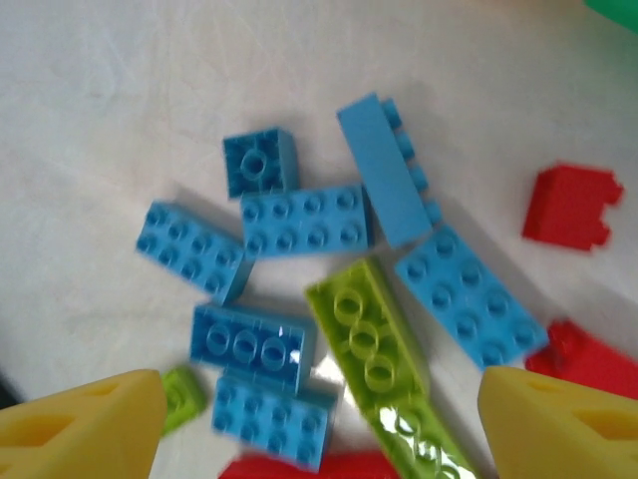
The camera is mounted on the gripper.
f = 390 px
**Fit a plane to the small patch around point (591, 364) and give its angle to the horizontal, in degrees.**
about 2°

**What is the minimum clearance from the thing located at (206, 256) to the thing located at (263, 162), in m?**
about 0.02m

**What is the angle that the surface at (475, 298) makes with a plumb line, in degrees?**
about 89°

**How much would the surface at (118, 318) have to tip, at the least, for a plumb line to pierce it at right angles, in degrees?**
about 0°

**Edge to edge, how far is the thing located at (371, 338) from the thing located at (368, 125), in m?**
about 0.01m

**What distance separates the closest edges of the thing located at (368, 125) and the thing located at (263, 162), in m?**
about 0.03m

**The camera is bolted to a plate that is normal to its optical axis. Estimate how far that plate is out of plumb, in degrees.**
about 72°

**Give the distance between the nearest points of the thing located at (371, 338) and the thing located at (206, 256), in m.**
about 0.04m

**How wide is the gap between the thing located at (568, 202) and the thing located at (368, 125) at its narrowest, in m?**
about 0.04m

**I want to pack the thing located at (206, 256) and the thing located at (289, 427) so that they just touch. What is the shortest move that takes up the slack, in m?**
about 0.04m

